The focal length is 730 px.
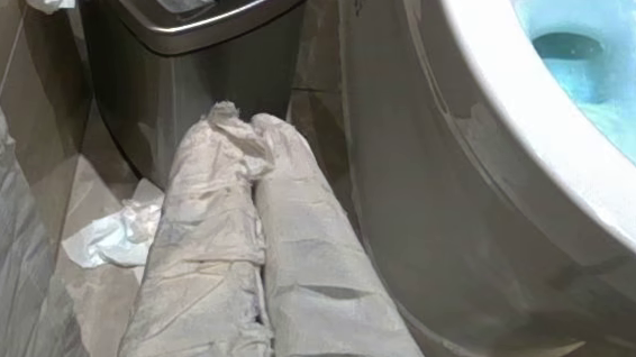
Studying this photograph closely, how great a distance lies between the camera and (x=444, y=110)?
50.5 centimetres

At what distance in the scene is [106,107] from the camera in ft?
2.624

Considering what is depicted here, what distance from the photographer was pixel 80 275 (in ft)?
2.669

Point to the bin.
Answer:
[190, 10]

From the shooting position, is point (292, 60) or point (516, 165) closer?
point (516, 165)

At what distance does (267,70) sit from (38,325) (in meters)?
0.379

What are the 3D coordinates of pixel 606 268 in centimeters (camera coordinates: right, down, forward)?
(15.2, 4.9, 42.9)

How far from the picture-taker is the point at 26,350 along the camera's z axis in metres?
0.388

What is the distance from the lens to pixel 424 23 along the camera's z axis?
1.715 ft

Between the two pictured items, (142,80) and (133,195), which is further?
(133,195)

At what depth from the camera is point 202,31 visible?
24.34 inches

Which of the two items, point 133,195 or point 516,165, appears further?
point 133,195

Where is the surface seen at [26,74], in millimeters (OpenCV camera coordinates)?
(-272, -98, 644)

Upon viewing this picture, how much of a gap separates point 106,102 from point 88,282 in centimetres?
21.0

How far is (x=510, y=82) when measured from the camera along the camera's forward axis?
0.466 m

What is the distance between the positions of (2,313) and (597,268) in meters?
0.321

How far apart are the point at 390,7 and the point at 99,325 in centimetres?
45.7

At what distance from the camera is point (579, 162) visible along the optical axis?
437mm
